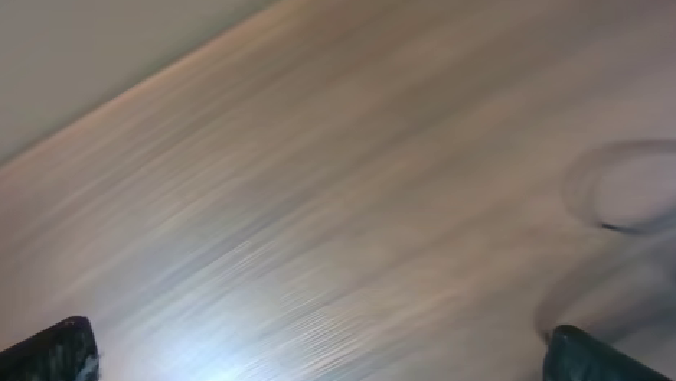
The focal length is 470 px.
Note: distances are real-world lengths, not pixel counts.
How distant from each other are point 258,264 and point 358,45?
248 millimetres

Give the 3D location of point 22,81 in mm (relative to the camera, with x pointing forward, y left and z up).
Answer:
(486, 339, 117)

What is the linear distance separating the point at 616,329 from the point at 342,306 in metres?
0.21

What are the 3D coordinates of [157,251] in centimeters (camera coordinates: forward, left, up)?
(47.3, 18.4, -6.2)

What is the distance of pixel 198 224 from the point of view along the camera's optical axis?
0.47 metres

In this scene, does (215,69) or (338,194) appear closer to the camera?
(338,194)

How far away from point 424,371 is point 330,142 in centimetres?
22.5

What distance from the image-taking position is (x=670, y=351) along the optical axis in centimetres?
34.9

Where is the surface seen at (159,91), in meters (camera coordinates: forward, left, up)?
(0.536, 0.209, 0.115)

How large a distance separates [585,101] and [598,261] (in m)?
0.14

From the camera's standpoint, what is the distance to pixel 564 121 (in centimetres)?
41.7

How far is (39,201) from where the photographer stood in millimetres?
530

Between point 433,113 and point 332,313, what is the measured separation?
0.685 ft

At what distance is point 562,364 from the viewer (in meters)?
0.09

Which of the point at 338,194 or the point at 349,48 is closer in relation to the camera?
the point at 338,194

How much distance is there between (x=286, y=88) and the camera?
496 millimetres

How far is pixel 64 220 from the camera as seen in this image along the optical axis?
513mm

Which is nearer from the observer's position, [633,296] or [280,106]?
[633,296]

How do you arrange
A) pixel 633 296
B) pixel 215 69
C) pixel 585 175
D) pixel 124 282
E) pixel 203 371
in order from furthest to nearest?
pixel 215 69 → pixel 124 282 → pixel 203 371 → pixel 585 175 → pixel 633 296

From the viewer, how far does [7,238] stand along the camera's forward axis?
1.721 ft

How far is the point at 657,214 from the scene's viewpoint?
0.38m

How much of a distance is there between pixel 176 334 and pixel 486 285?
11.29 inches

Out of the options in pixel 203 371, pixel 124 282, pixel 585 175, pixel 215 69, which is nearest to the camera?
pixel 585 175
